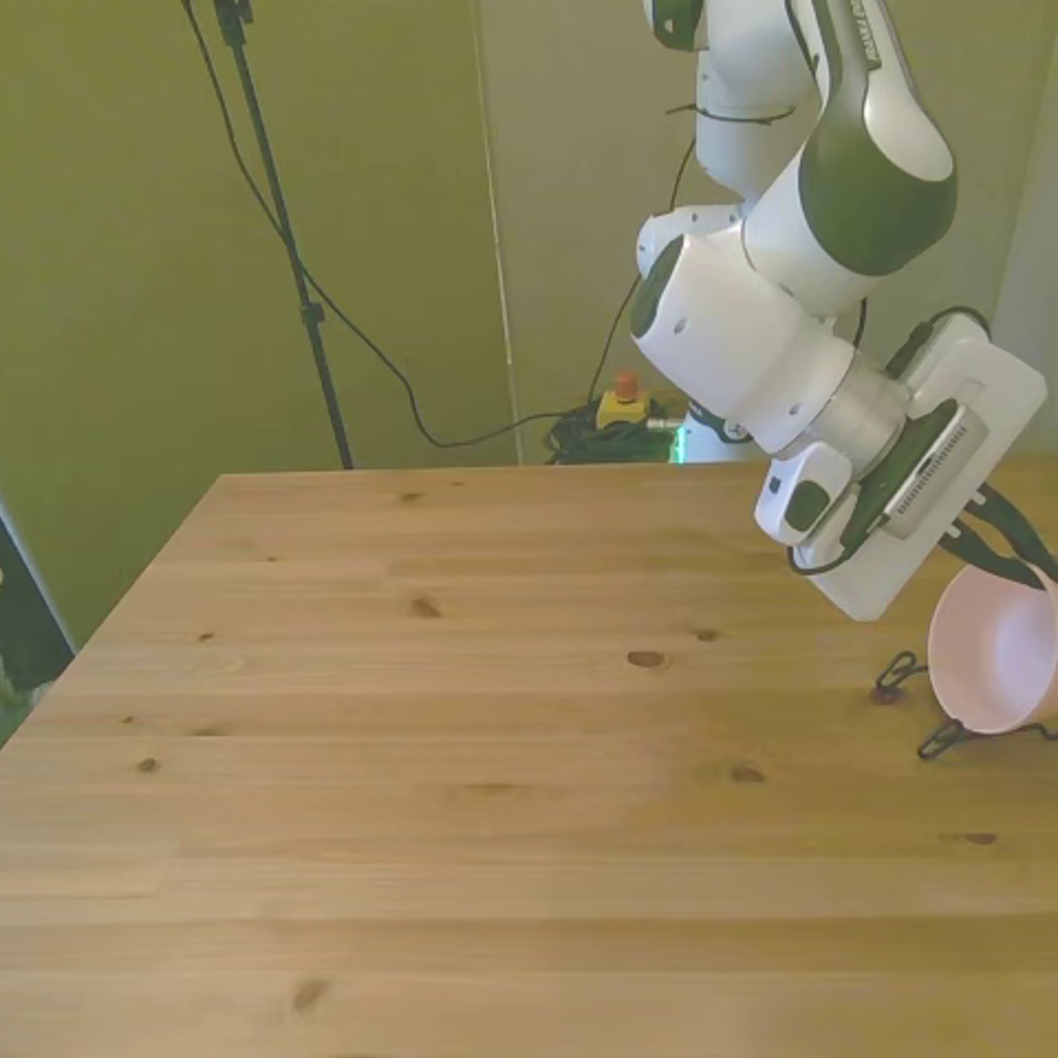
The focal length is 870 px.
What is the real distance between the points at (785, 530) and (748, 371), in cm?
10.4
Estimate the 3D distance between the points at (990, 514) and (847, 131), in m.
0.26
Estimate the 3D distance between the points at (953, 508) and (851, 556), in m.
0.07
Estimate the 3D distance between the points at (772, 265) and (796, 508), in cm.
15.4
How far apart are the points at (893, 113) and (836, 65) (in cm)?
6.2
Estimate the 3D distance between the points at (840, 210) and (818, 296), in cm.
6.8
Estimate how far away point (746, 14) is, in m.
0.63
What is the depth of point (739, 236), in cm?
57.6
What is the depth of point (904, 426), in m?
0.55
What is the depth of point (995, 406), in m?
0.56
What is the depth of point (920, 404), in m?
0.56
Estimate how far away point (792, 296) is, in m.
0.56
